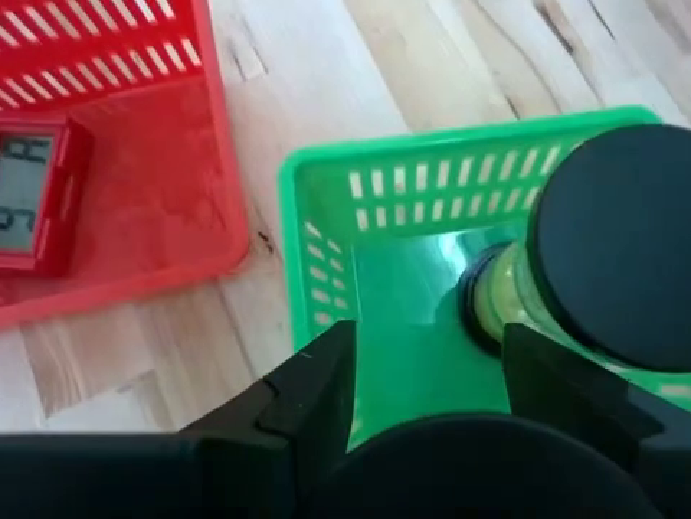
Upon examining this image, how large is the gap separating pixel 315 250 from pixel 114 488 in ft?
0.359

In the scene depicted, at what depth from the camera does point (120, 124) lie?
0.680 feet

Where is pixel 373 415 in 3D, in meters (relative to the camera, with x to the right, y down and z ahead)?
(0.011, 0.058, 0.172)

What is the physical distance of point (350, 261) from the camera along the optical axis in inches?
7.24

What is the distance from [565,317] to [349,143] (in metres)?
0.082

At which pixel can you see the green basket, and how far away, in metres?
(400,289), 0.181 metres

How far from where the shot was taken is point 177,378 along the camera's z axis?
185 millimetres

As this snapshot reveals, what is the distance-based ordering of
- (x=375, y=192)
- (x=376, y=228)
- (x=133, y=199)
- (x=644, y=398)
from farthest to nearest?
(x=133, y=199) > (x=376, y=228) > (x=375, y=192) > (x=644, y=398)

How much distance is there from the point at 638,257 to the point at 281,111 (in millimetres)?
163

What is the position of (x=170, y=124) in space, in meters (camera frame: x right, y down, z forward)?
(-0.073, -0.057, 0.206)

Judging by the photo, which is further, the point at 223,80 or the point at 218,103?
the point at 223,80

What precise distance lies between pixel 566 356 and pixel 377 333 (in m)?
0.101

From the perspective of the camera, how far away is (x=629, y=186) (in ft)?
0.255

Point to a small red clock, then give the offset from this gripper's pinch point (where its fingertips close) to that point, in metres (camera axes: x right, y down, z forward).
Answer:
[12,195], offset (-0.148, -0.044, 0.084)

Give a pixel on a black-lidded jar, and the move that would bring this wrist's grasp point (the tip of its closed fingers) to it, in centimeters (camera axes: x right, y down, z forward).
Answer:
(660,247), offset (3.3, -2.2, -3.3)

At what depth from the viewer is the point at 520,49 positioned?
200 mm

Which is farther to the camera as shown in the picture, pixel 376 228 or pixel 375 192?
pixel 376 228

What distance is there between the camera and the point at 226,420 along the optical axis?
6.3 centimetres

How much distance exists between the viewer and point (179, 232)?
0.195 metres

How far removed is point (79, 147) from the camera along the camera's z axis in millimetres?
200
